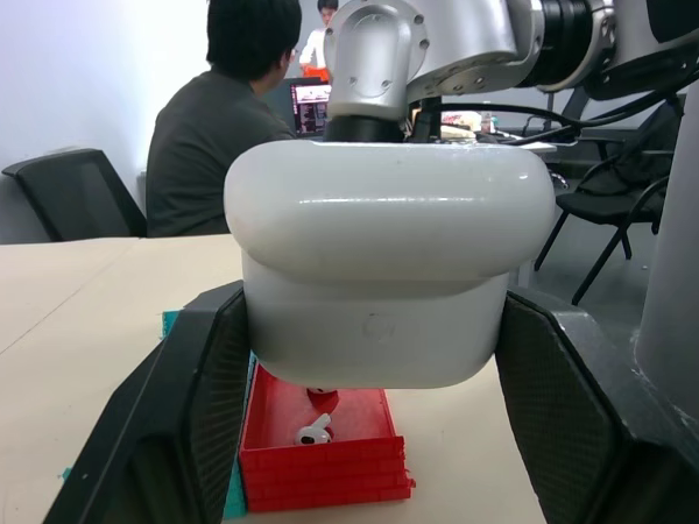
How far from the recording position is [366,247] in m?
0.07

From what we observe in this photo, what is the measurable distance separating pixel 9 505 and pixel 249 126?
78.7 cm

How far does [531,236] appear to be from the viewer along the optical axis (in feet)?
0.25

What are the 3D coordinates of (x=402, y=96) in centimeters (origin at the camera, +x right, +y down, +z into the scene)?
(2.9, -9.0, 24.9)

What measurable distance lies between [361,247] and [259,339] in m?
0.03

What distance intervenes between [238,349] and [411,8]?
227 mm

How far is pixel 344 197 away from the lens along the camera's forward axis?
7.3 cm

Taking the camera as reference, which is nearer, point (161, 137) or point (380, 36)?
point (380, 36)

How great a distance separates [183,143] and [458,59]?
2.538ft

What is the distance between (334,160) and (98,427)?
0.05 meters

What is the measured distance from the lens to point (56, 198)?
854 mm

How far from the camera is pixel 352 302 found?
0.08 m

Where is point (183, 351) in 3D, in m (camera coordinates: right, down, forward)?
(-0.025, 0.014, 0.069)

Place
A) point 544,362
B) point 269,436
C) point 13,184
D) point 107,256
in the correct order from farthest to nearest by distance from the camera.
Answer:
1. point 13,184
2. point 107,256
3. point 269,436
4. point 544,362

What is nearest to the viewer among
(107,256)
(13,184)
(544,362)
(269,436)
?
(544,362)

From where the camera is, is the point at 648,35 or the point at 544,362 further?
the point at 648,35

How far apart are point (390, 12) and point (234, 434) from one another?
231mm

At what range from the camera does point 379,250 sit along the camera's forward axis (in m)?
0.07

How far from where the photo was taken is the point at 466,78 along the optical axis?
0.26 metres

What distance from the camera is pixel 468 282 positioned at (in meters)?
0.08

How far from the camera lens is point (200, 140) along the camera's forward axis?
2.941ft

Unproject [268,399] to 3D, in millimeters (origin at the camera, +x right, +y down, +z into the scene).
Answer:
(-48, 82, 270)

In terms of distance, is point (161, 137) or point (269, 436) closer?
point (269, 436)
